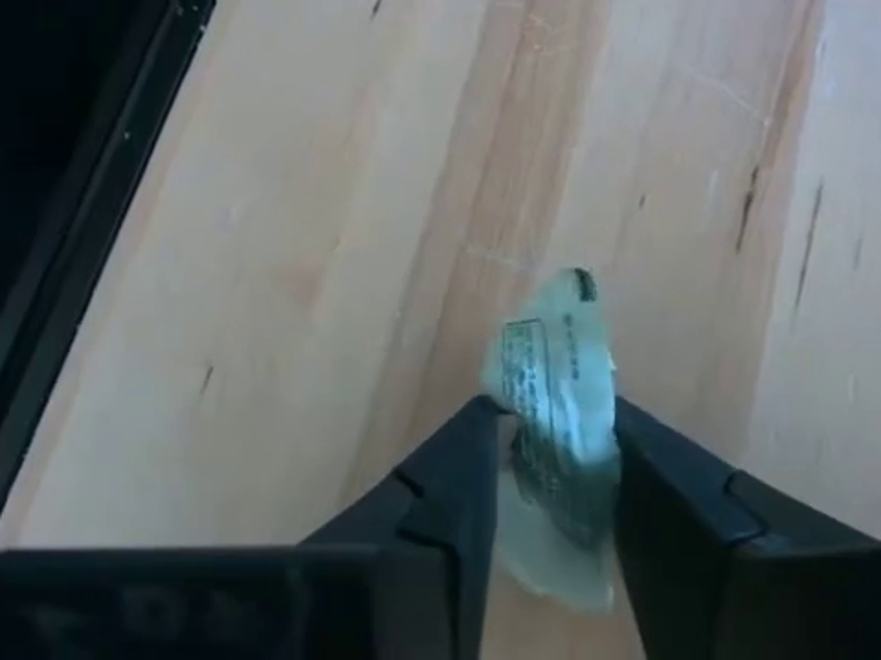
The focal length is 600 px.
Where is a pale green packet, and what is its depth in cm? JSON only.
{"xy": [549, 360], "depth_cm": 9.4}
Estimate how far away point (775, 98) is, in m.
0.11
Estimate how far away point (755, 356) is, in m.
0.10
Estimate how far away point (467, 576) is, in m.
0.07
